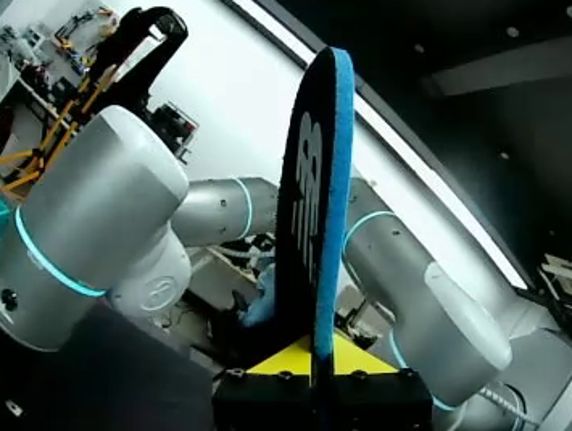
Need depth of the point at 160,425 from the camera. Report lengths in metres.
Approximately 0.582 metres

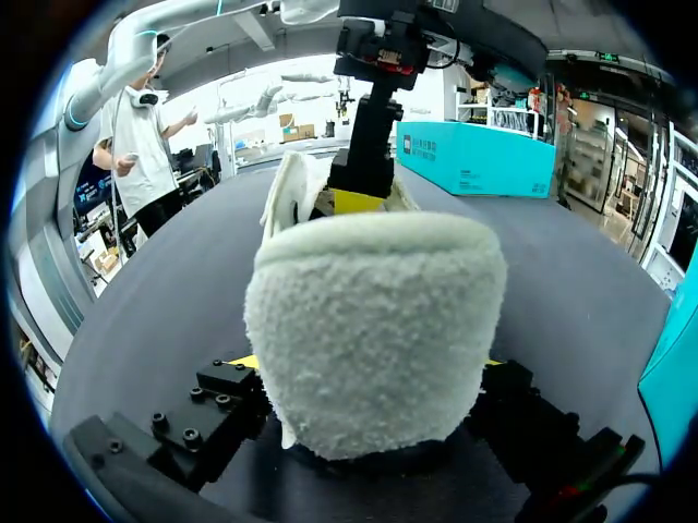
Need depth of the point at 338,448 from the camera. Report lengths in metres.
Approximately 0.049 metres

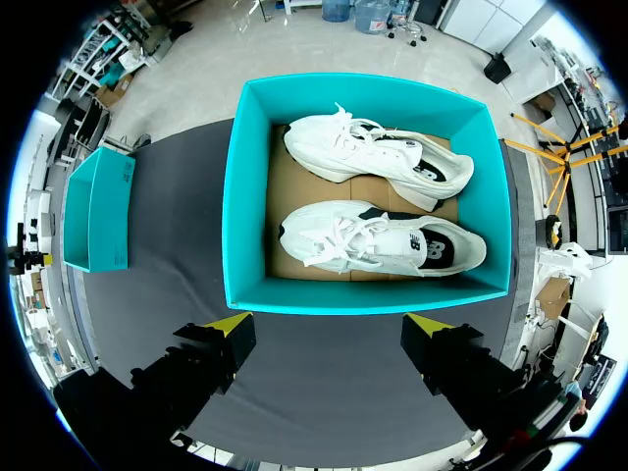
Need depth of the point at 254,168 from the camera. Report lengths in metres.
Approximately 0.275 metres

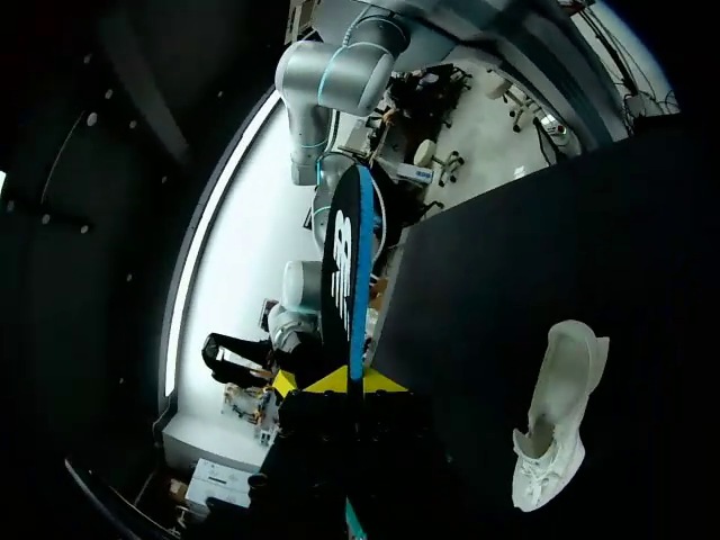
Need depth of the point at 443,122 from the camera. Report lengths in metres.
Approximately 2.681 metres

